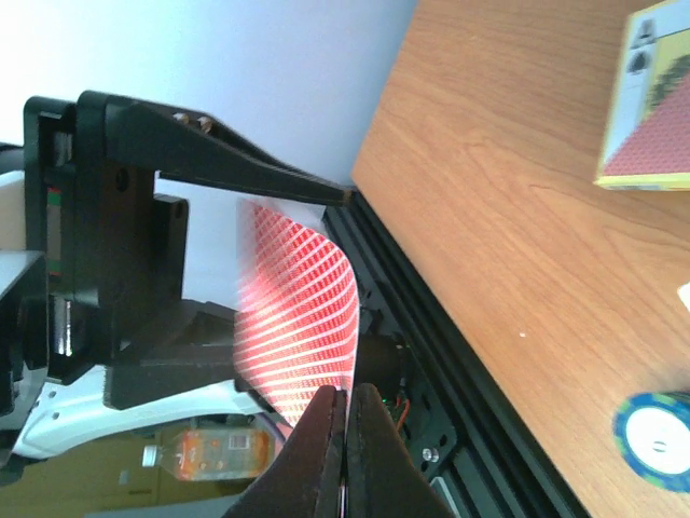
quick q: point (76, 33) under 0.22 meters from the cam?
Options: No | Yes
No

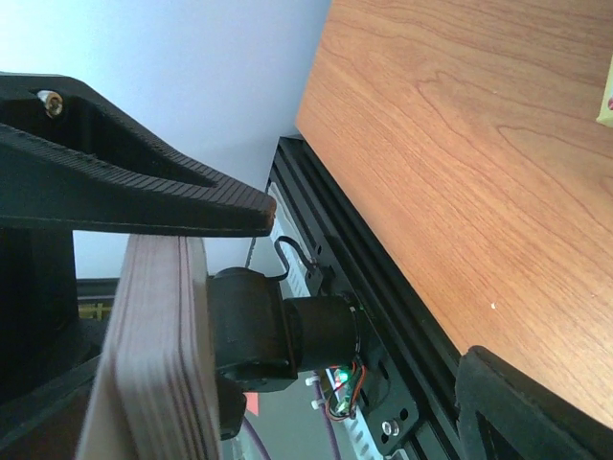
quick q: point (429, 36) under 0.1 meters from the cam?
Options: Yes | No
No

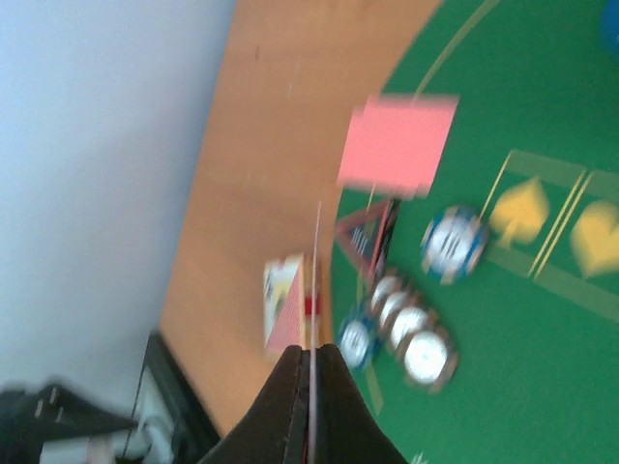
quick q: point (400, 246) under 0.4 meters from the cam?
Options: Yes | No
Yes

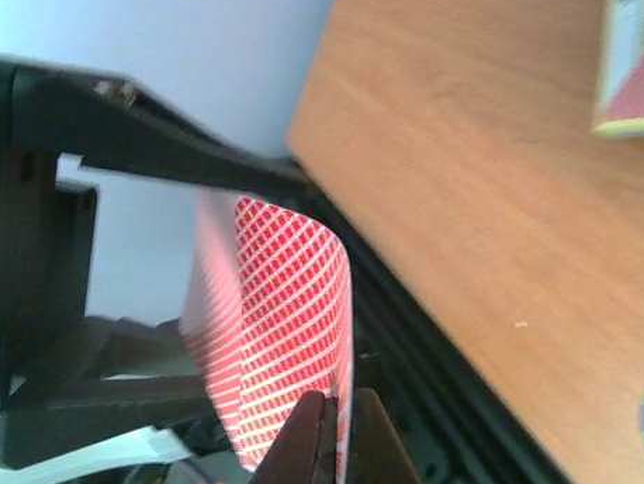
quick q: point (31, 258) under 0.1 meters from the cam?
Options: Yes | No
No

